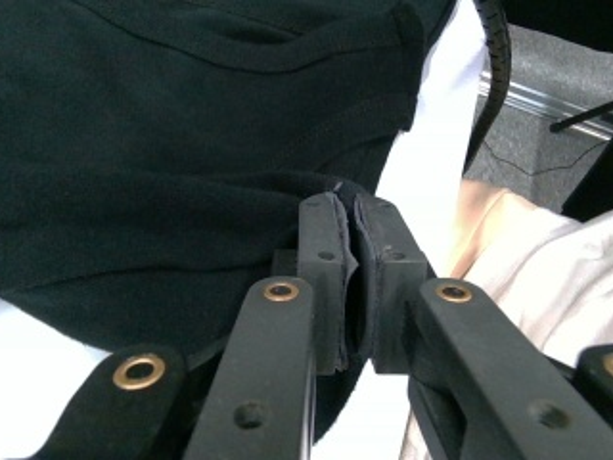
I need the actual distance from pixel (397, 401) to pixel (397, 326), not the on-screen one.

0.063 metres.

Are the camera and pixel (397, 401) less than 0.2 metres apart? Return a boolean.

True

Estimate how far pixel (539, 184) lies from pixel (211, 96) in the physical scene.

0.983 metres.

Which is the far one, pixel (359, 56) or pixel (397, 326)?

Pixel (359, 56).

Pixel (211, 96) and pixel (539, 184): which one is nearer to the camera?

Pixel (211, 96).

